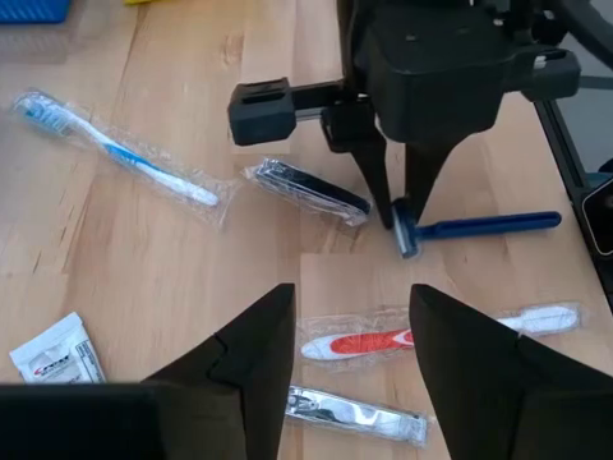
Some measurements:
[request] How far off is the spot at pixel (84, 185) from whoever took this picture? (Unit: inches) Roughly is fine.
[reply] 11
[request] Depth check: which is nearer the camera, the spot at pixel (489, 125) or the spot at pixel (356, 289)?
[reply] spot at pixel (489, 125)
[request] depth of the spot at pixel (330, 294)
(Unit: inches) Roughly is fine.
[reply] 10
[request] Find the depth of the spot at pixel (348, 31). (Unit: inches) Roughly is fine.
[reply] 8
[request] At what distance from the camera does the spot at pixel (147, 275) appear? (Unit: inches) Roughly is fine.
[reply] 10
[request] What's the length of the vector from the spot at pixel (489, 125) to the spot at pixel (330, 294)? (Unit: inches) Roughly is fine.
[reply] 5
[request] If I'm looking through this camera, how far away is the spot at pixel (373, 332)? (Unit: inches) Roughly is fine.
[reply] 9
